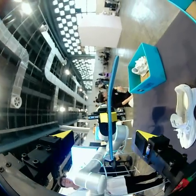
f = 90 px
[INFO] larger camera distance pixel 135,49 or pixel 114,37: Pixel 114,37.
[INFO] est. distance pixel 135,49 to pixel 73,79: 633 cm.
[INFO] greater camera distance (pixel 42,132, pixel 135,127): Pixel 42,132.
